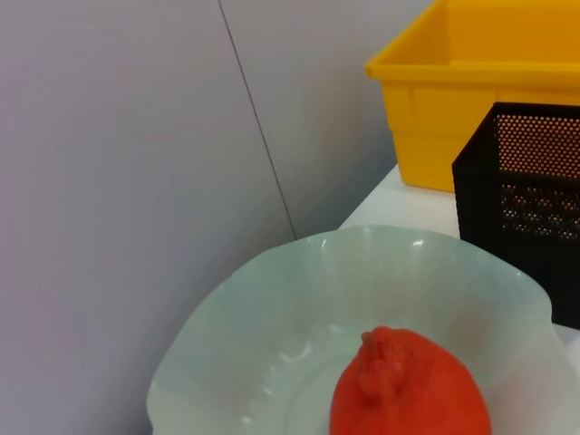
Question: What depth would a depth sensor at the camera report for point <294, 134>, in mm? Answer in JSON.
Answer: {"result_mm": 477}

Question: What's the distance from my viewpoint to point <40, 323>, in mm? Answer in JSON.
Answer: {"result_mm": 323}

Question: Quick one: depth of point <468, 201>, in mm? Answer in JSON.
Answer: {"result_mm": 309}

